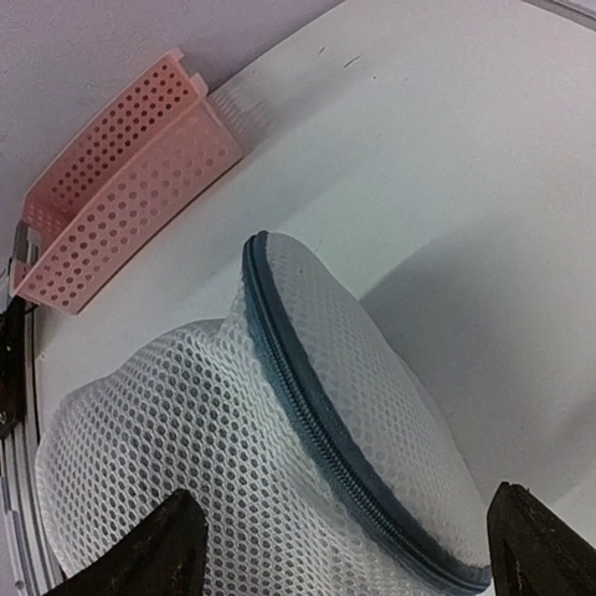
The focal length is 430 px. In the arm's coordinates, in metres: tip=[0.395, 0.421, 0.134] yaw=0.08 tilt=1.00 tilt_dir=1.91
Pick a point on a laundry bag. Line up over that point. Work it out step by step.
Laundry bag: at (278, 410)
Spot straight below the gripper: (349, 511)
Offset right in the image ≈ -0.015 m
Offset up in the image ≈ 0.025 m
Image right, in the arm's axes = (cos(yaw), sin(yaw)) = (cos(0.08), sin(0.08)) = (0.997, 0.080)
Image up, in the arm's axes = (-sin(yaw), cos(yaw)) = (-0.080, 0.997)
Move = offset right * image right + offset up * image up = -0.015 * (0.997, 0.080) + 0.025 * (-0.080, 0.997) = (-0.017, 0.024) m
Goal = tip + move = (0.395, 0.421) + (-0.017, 0.024) = (0.378, 0.445) m
Length of the move = sqrt((-0.017)^2 + 0.024^2) = 0.029 m
Lined up before moving (within 0.02 m)? 0.029 >= 0.02, so no
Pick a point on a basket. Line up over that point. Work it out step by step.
Basket: at (158, 145)
Spot straight below the gripper: (349, 511)
Offset right in the image ≈ -0.200 m
Offset up in the image ≈ 0.284 m
Image right, in the arm's axes = (cos(yaw), sin(yaw)) = (cos(0.08), sin(0.08)) = (0.997, 0.080)
Image up, in the arm's axes = (-sin(yaw), cos(yaw)) = (-0.080, 0.997)
Move = offset right * image right + offset up * image up = -0.200 * (0.997, 0.080) + 0.284 * (-0.080, 0.997) = (-0.222, 0.267) m
Goal = tip + move = (0.395, 0.421) + (-0.222, 0.267) = (0.173, 0.688) m
Length of the move = sqrt((-0.222)^2 + 0.267^2) = 0.347 m
Lined up before moving (within 0.02 m)? 0.347 >= 0.02, so no
